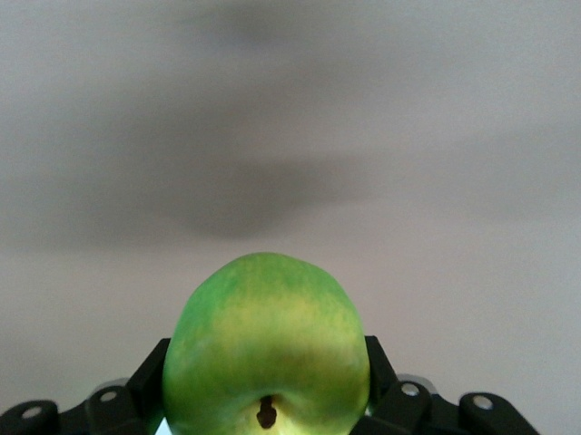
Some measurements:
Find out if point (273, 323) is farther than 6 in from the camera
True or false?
False.

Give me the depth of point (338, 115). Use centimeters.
25.4 cm.

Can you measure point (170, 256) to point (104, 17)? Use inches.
8.2 in.

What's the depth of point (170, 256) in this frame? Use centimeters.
34.8 cm.

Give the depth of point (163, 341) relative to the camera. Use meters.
0.147 m.

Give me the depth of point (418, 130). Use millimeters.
258 mm.

